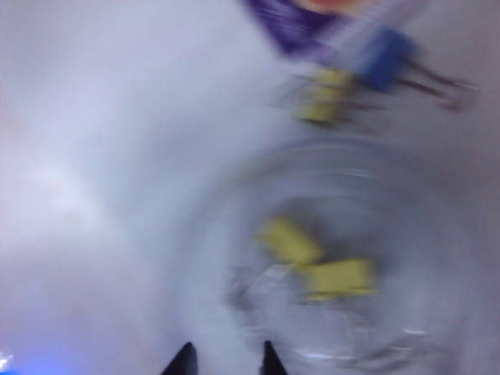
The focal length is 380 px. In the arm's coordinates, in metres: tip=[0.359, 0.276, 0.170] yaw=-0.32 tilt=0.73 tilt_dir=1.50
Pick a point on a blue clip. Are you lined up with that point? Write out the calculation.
Blue clip: at (386, 52)
Where the gripper would land if it went straight down: (288, 306)
Offset right in the picture ≈ 0.046 m
Offset up in the picture ≈ 0.119 m
Picture right, in the arm's axes = (cos(yaw), sin(yaw)) = (cos(-0.32), sin(-0.32)) = (0.949, -0.315)
Picture up, in the arm's axes = (-sin(yaw), cos(yaw)) = (0.315, 0.949)
Move = offset right × picture right + offset up × picture up = 0.046 × (0.949, -0.315) + 0.119 × (0.315, 0.949) = (0.081, 0.098) m
New position = tip + move = (0.359, 0.276) + (0.081, 0.098) = (0.440, 0.374) m
Length of the move = √(0.081² + 0.098²) = 0.127 m
Lined up (within 0.02 m)? 0.127 ≥ 0.02, so no
